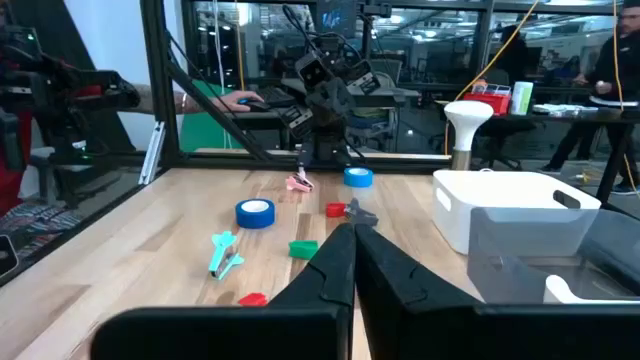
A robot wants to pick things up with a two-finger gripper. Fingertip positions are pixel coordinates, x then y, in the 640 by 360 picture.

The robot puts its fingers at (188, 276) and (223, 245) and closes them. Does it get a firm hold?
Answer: No

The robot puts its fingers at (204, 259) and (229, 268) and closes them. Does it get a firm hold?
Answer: Yes

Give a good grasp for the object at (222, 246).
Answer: [[204, 254], [237, 265]]

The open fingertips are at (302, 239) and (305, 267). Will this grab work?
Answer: Yes

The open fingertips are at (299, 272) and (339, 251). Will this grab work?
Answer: No

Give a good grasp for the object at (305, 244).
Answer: [[283, 262], [321, 242]]

